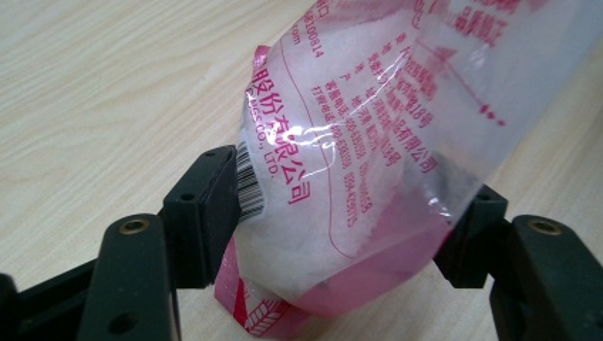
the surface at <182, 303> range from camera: 121 mm
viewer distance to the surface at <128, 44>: 195 mm
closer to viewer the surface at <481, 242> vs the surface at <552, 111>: the surface at <481, 242>
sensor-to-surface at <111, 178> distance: 147 mm
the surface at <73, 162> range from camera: 151 mm
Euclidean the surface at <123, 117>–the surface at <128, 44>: 61 mm
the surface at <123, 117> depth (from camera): 165 mm
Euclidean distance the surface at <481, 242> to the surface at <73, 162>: 175 mm
